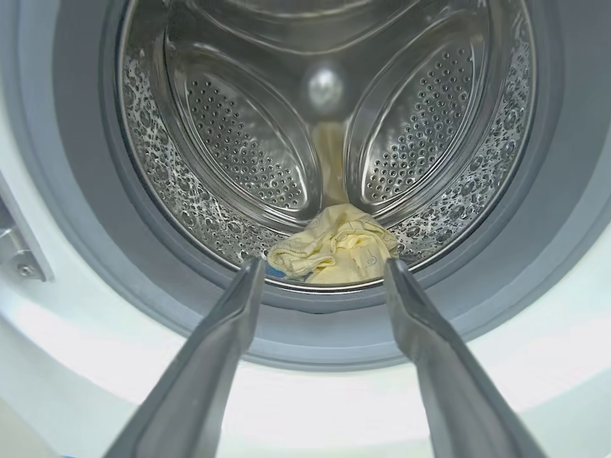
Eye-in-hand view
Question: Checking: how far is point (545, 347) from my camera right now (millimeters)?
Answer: About 223 millimeters

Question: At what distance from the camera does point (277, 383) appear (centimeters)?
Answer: About 26.1 centimeters

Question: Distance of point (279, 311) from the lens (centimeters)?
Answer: About 26.8 centimeters

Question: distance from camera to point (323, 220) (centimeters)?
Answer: About 52.5 centimeters

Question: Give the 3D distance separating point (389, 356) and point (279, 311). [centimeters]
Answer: About 9.5 centimeters

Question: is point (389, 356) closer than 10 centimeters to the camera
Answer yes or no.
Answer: No

